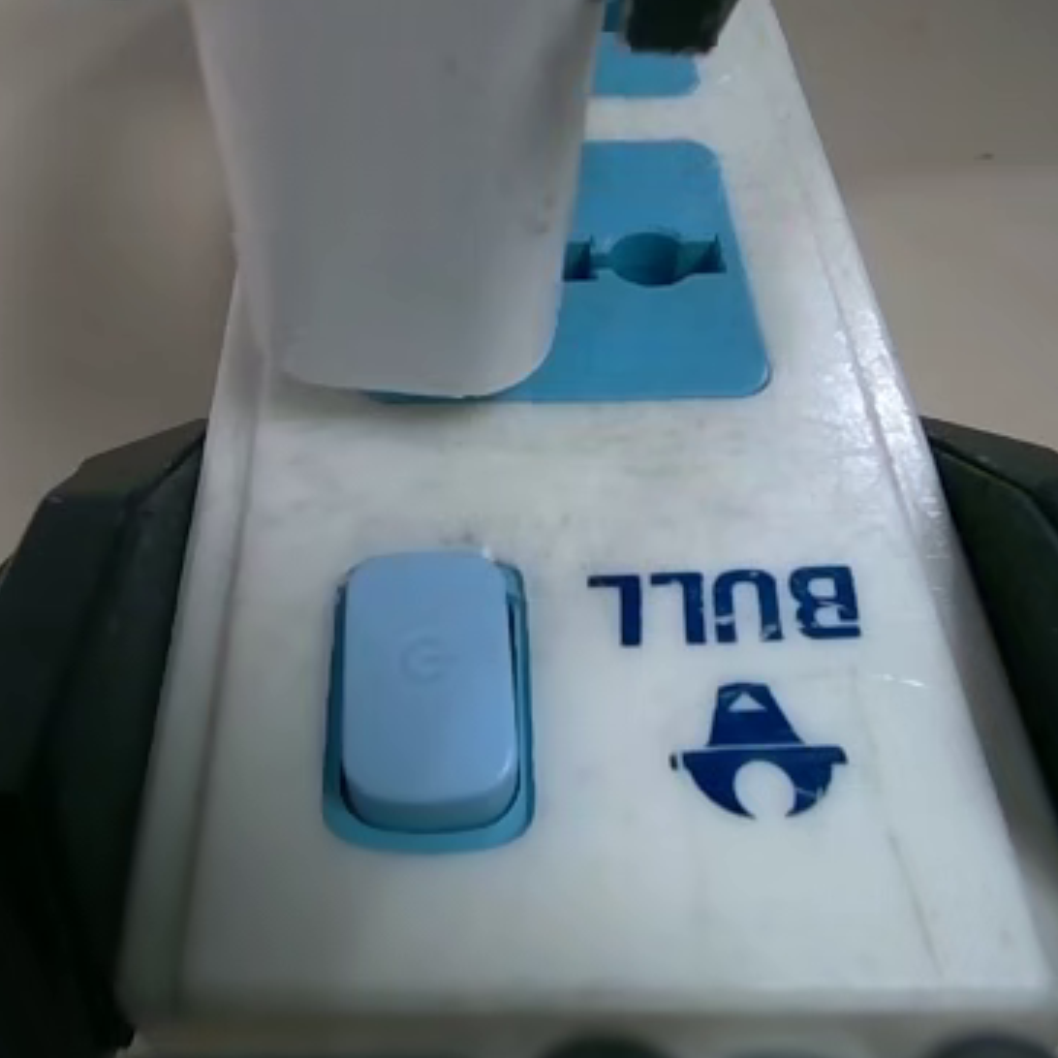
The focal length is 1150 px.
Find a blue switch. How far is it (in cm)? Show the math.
Location: (428, 655)
Edge pixels: (430, 553), (430, 832)
Span in the image = 832 - 553 = 279 px
Physical span ≈ 1.8 cm
Distance = focal length · physical span / span in the image = 1150 · 1.8 / 279 = 7.4 cm
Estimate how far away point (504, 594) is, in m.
0.077
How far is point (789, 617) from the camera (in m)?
0.078
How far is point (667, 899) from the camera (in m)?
0.068
